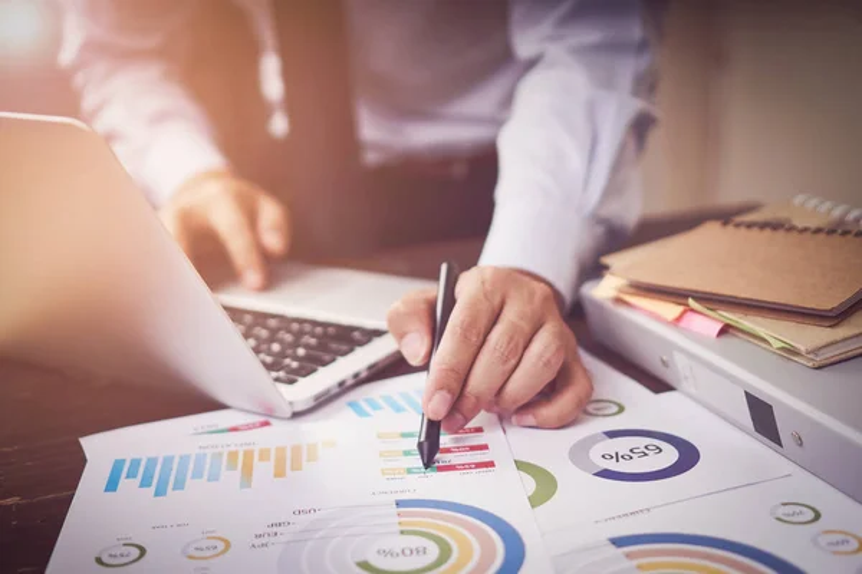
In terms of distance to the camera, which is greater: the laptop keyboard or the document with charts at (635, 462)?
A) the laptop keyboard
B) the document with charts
A) the laptop keyboard
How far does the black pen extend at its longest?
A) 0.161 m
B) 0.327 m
A) 0.161 m
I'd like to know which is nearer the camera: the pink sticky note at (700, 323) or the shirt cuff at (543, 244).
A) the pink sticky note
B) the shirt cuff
A) the pink sticky note
